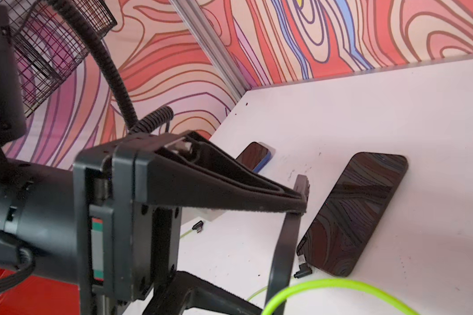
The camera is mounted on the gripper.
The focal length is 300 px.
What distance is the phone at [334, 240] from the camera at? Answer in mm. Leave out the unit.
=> 327
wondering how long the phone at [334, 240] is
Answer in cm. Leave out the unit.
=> 15.1
